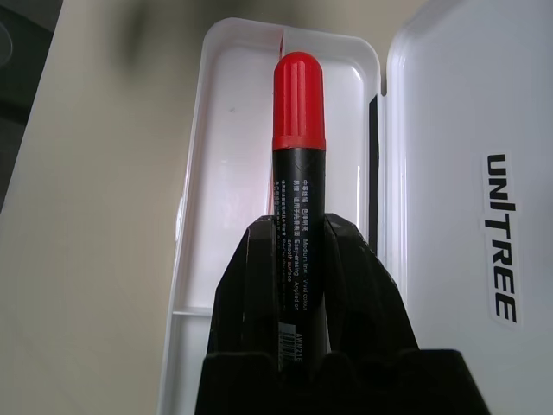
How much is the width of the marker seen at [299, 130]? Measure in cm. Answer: approx. 1.6 cm
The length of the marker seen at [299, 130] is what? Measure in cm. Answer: approx. 10.1 cm
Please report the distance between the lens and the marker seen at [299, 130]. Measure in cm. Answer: approx. 11.1 cm
